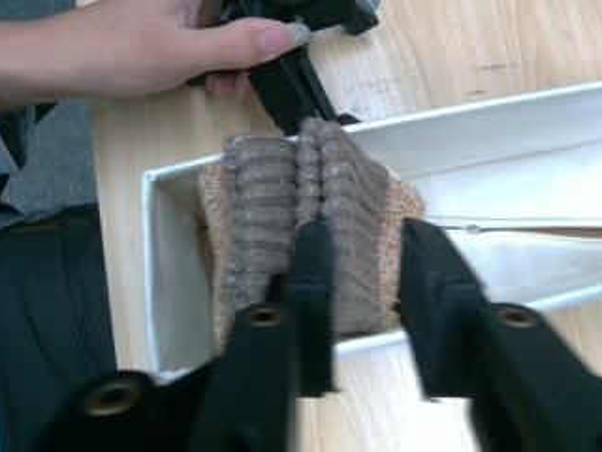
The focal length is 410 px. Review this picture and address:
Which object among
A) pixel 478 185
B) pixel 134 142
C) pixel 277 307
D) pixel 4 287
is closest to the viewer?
pixel 277 307

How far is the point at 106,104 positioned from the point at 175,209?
0.138m

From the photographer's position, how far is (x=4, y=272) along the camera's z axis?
0.340 meters

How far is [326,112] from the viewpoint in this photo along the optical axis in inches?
9.92

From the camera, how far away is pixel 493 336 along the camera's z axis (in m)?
0.064

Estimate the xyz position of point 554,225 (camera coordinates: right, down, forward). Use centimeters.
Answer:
(17.9, -0.1, 27.5)

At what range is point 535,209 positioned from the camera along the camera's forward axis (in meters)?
0.280

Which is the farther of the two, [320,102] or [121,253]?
[121,253]

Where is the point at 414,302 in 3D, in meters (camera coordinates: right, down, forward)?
(0.026, 0.017, 0.090)

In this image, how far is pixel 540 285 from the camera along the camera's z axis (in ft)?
0.880

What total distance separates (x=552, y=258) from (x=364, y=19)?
0.222 meters

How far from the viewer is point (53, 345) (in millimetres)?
324

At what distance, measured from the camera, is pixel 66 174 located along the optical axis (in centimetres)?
91.3

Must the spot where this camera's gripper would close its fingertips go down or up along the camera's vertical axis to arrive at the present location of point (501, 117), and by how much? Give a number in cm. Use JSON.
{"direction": "up", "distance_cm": 6.9}

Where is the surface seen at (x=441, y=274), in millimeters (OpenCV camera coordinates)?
(28, 10, 80)

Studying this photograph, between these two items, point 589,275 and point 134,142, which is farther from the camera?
point 134,142

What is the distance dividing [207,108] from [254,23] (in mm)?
108

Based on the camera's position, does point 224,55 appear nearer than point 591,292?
No

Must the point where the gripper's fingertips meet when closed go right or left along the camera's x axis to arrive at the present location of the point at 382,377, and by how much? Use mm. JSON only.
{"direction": "right", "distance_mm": 38}

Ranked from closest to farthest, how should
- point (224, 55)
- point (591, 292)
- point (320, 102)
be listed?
point (591, 292) < point (224, 55) < point (320, 102)

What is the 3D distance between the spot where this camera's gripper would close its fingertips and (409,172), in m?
0.181

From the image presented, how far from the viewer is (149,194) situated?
19.6cm

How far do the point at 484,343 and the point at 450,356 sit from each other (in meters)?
0.012

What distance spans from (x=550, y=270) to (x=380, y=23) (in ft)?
0.750

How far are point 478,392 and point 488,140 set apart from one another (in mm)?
215

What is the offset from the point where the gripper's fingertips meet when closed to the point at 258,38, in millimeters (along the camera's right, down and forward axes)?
(-39, -106, 103)

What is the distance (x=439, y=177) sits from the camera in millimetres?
290
